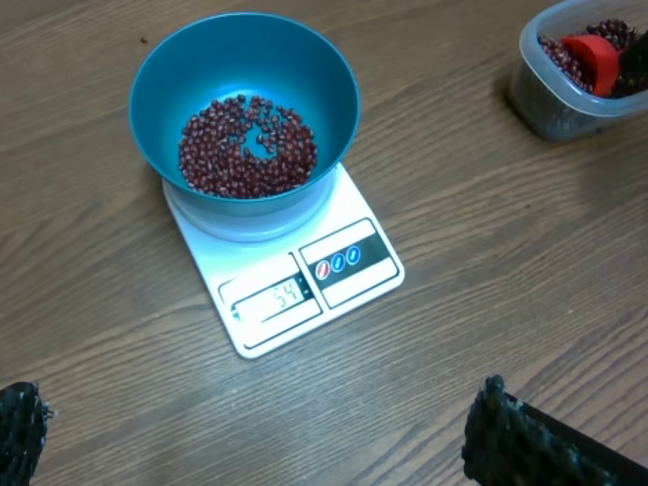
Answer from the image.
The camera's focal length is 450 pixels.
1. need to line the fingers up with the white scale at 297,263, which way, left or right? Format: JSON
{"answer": "right"}
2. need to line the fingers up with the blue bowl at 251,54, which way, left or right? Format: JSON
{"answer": "left"}
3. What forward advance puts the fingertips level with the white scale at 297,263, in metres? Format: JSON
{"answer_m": 0.253}
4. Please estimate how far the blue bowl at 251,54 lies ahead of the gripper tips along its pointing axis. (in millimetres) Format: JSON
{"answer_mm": 342}
